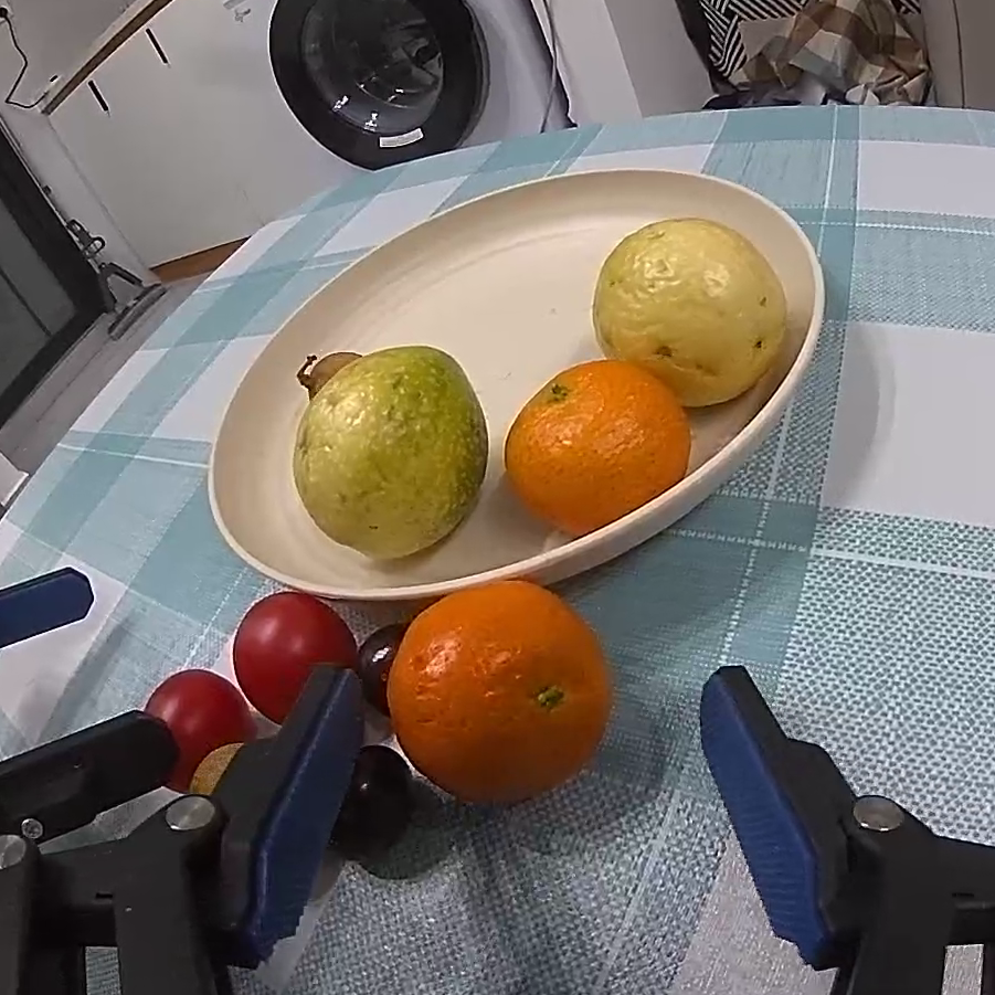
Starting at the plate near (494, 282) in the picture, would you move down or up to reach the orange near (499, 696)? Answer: Down.
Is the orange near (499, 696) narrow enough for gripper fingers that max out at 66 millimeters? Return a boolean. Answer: True
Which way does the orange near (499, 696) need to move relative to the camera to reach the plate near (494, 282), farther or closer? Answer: Farther.
